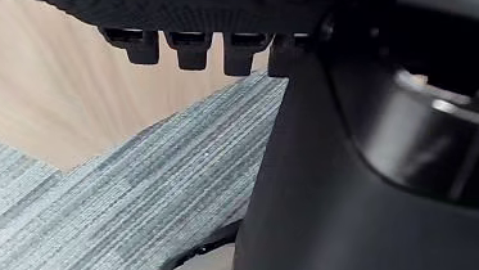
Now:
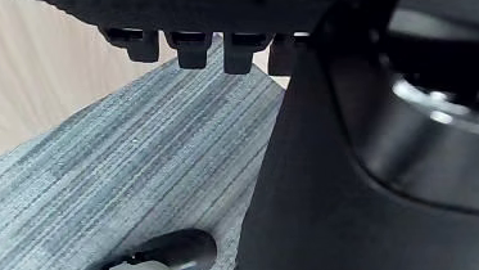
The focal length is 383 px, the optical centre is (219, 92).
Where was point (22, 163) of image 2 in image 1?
[102, 169]
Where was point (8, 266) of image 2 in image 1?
[85, 267]
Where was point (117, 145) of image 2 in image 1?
[189, 158]
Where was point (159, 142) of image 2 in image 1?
[231, 157]
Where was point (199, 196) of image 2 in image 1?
hidden
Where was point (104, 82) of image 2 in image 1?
[180, 97]
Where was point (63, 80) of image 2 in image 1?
[142, 97]
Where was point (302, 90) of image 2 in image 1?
on the gripper
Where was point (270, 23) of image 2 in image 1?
on the gripper
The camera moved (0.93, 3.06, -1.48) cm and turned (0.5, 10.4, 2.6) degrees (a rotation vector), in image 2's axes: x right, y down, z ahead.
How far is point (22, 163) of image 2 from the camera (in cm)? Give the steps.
In image 1: (102, 169)
Lens distortion: small
With the camera's turn undone = (102, 169) rotated by (-0.5, -10.4, -2.6) degrees = (24, 186)
Disparity in y = 186 - 163 = 23 px
Pixels from centre = 186 - 92 = 94 px
Depth = (focal length · move down - pixels from centre · move ahead) / disparity = (383 · 3.06 - 94 · (-1.48)) / 23 = (1171.98 - (-139.12)) / 23 = 1311.1 / 23 = 57.0 cm
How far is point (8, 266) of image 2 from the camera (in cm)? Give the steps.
In image 1: (85, 267)
Lens distortion: small
With the camera's turn undone = (85, 267) rotated by (-0.5, -10.4, -2.6) degrees = (9, 294)
Disparity in y = 294 - 266 = 28 px
Pixels from centre = 294 - 92 = 202 px
Depth = (focal length · move down - pixels from centre · move ahead) / disparity = (383 · 3.06 - 202 · (-1.48)) / 28 = (1171.98 - (-298.96)) / 28 = 1470.94 / 28 = 52.5 cm
